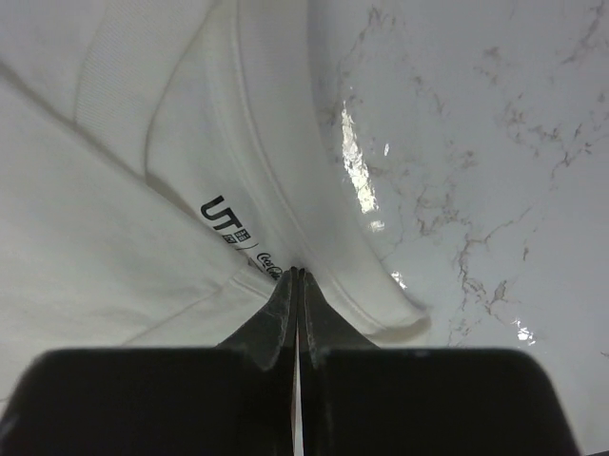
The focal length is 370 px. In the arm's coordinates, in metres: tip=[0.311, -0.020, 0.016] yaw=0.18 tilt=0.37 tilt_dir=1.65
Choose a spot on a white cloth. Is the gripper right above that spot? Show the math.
White cloth: at (134, 100)
Going straight down, the gripper lands at: (297, 273)
Offset right in the picture ~ -0.050 m
Offset up in the picture ~ 0.069 m
Picture right, in the arm's axes = (cos(yaw), sin(yaw)) = (cos(0.18), sin(0.18)) = (0.984, 0.179)
Picture up, in the arm's axes = (-sin(yaw), cos(yaw)) = (-0.179, 0.984)
Move = offset right * picture right + offset up * picture up = -0.050 * (0.984, 0.179) + 0.069 * (-0.179, 0.984) = (-0.062, 0.059) m
Target = tip + move = (0.311, -0.020) + (-0.062, 0.059) = (0.249, 0.039) m
Distance to move = sqrt((-0.062)**2 + 0.059**2) = 0.086 m
Lined up (within 0.02 m)? 0.086 >= 0.02, so no
